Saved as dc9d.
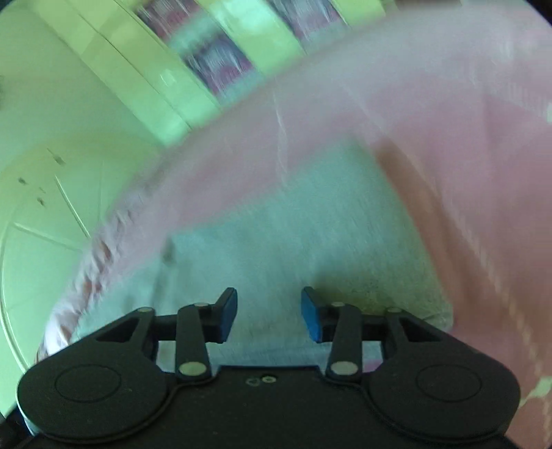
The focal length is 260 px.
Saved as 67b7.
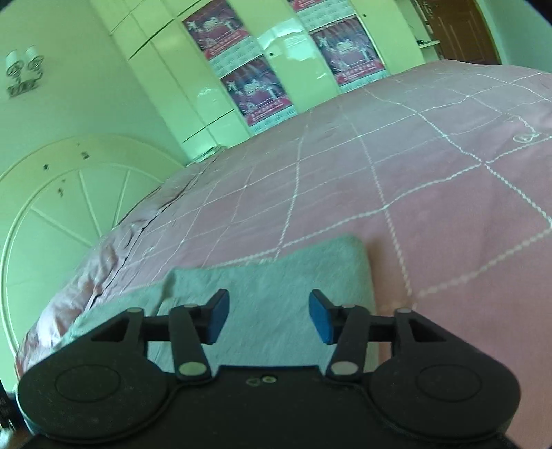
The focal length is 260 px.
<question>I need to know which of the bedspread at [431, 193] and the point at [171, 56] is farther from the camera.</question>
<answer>the point at [171, 56]</answer>
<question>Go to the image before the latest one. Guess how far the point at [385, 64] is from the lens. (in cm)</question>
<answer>about 39 cm</answer>
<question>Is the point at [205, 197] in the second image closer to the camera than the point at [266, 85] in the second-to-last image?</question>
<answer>yep</answer>
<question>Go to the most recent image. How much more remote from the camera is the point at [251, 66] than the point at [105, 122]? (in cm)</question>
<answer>about 28 cm</answer>
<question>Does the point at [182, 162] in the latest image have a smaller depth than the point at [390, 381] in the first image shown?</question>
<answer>nope</answer>
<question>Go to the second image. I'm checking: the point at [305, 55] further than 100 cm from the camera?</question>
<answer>yep</answer>
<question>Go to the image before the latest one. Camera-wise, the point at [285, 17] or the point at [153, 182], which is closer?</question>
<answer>the point at [153, 182]</answer>
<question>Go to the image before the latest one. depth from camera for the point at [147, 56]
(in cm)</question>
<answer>about 140 cm</answer>
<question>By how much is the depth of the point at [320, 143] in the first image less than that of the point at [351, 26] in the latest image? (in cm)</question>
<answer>94 cm</answer>
